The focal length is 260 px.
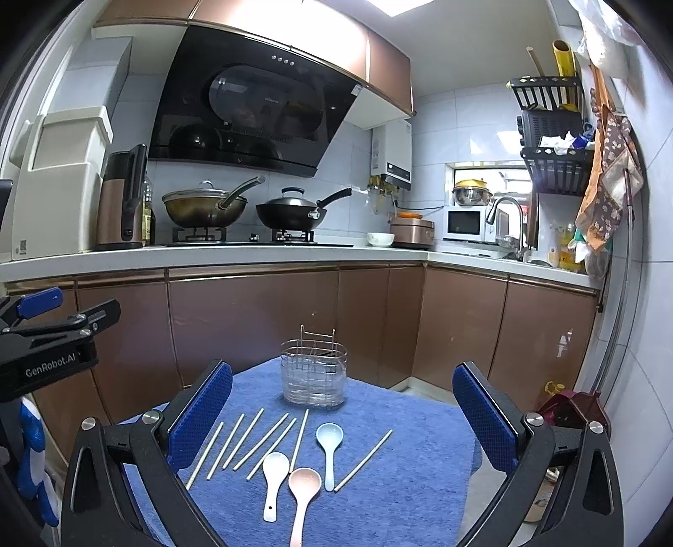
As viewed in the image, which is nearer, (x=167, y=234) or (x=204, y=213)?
(x=204, y=213)

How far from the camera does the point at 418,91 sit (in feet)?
5.386

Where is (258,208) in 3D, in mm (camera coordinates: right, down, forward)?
(-358, -331, 1035)

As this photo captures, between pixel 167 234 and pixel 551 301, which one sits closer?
pixel 551 301

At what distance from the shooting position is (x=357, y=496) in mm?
297

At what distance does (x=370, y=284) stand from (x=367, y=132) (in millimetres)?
1247

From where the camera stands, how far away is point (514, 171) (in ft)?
4.492

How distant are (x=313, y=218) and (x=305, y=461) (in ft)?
2.911

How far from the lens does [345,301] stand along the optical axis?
947mm

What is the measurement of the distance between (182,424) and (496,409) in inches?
4.37

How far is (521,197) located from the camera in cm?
132.3

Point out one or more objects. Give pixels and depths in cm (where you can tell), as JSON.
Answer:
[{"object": "blue towel", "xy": [421, 463], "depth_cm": 36.6}, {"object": "wire utensil holder", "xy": [313, 373]}, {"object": "seventh chopstick", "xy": [364, 461], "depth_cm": 37.4}, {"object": "white spoon", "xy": [274, 480], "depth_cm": 31.0}]

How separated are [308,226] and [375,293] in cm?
39.4

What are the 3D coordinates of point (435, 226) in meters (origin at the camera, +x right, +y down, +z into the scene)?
(0.682, -0.445, 1.797)

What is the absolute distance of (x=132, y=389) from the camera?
0.472m

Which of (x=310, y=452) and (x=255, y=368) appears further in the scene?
(x=255, y=368)

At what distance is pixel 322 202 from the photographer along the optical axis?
96.8cm

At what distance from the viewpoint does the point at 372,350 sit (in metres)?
1.112
